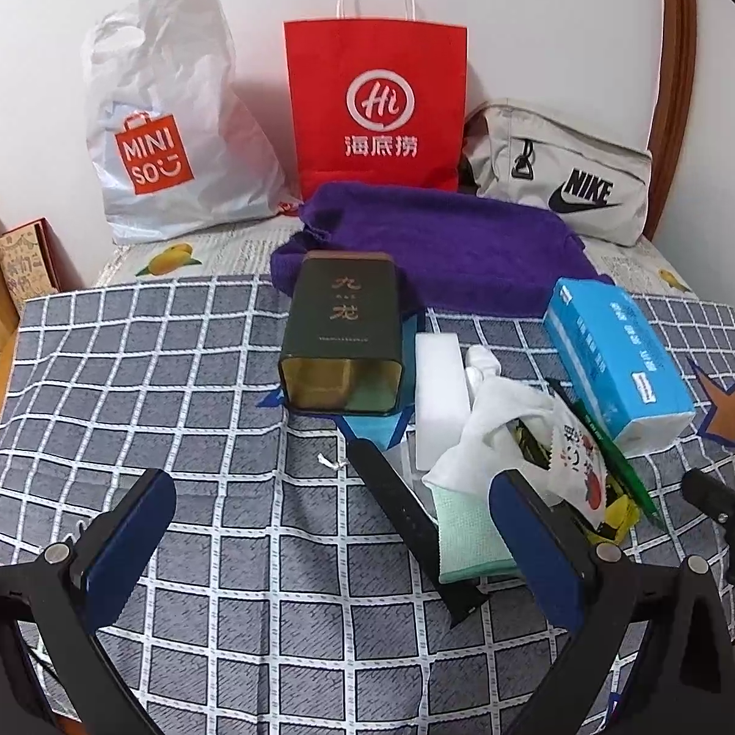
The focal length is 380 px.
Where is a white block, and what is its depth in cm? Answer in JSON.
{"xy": [443, 408], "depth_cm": 20.4}
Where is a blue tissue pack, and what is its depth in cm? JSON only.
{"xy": [619, 366], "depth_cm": 22.0}
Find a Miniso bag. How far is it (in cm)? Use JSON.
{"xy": [181, 159], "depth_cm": 35.8}
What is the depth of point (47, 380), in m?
0.29
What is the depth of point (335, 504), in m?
0.22
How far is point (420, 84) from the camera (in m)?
0.36
